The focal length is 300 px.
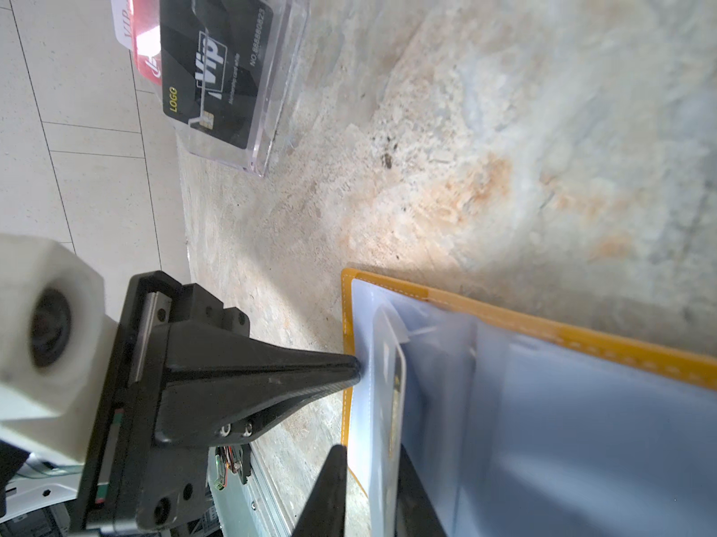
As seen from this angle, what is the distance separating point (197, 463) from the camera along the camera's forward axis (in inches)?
5.13

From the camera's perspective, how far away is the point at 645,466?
0.196 ft

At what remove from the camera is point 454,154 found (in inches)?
3.84

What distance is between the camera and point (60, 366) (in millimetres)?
76

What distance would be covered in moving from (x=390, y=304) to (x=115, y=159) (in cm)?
61.8

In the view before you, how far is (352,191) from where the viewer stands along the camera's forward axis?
0.469ft

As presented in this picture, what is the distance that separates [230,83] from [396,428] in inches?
8.07

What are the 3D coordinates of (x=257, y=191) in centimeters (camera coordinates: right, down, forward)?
(-8.0, -5.6, 24.3)

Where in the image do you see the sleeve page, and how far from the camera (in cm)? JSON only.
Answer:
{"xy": [365, 354], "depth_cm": 13.8}

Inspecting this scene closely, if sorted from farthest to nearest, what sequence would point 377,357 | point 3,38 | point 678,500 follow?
point 3,38, point 377,357, point 678,500

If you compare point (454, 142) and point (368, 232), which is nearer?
point (454, 142)

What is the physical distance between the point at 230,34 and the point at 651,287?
21.2cm

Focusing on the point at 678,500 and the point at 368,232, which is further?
the point at 368,232

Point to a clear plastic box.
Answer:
(267,117)

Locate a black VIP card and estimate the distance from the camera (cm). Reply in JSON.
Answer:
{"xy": [221, 70], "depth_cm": 18.8}

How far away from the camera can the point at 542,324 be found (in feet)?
0.258

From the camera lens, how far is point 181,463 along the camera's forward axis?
120 millimetres

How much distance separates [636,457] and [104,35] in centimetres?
70.6

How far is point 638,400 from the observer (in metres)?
0.061

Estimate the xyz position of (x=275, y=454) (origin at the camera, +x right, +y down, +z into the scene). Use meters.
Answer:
(-0.083, 0.175, 0.292)
